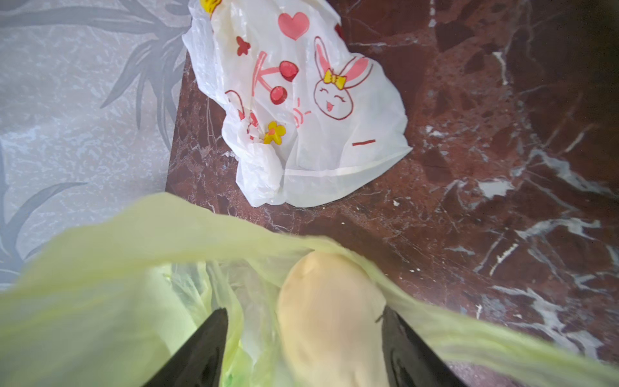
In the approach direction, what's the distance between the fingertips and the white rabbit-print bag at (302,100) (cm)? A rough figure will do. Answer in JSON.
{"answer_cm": 20}
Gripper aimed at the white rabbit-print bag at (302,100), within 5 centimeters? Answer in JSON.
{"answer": false}
